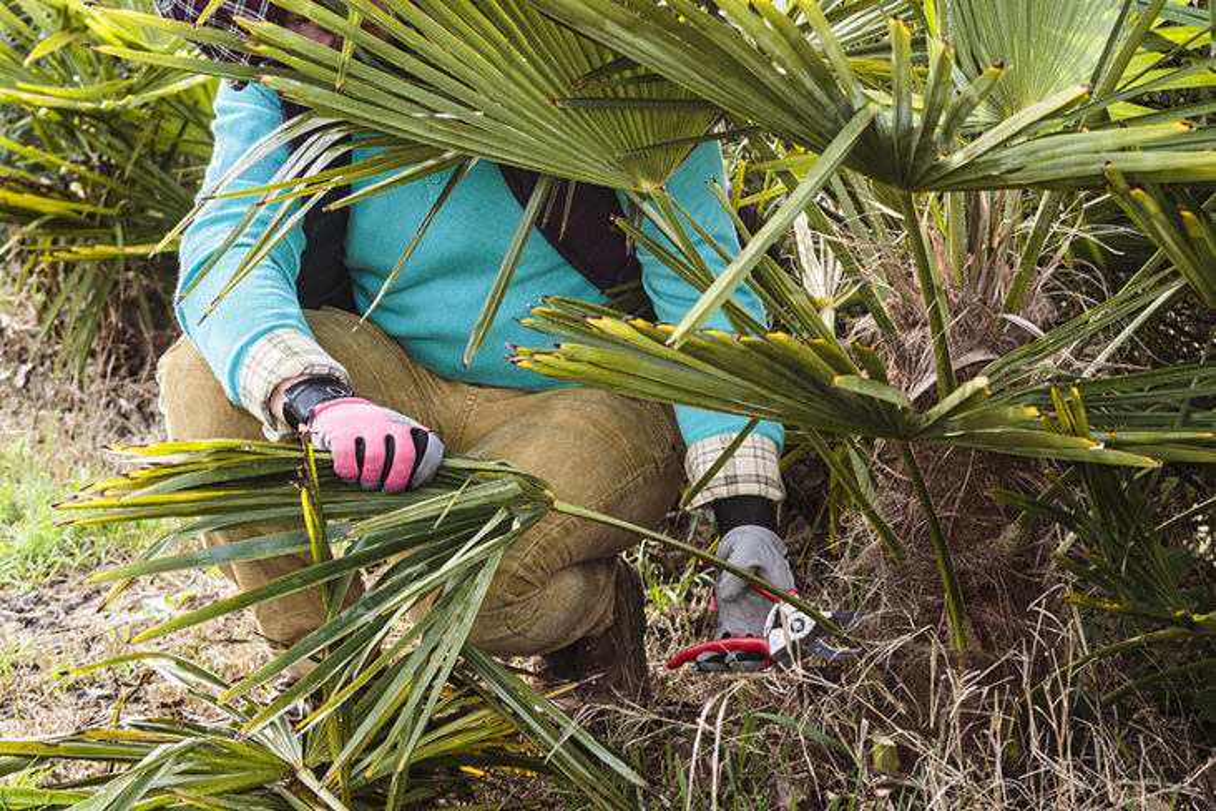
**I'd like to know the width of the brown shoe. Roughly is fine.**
0.1 metres

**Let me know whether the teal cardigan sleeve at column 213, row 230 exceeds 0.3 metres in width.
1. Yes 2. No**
2

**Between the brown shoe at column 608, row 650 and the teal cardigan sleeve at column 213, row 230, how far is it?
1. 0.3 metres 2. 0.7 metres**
2

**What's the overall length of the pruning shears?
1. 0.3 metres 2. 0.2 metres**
2

